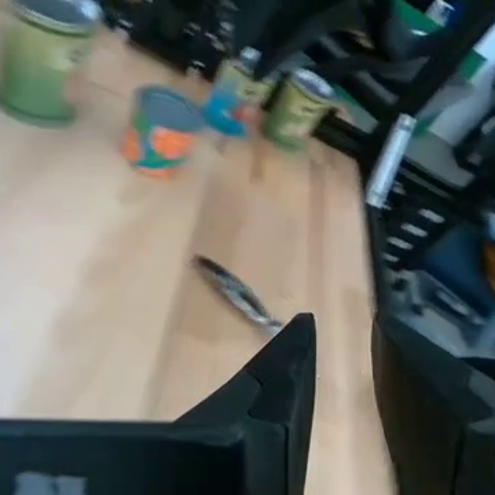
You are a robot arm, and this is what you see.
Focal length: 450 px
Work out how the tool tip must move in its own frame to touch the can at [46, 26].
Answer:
left 19.8 cm, then up 10.1 cm, then forward 26.5 cm
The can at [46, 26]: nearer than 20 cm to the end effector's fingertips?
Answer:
no
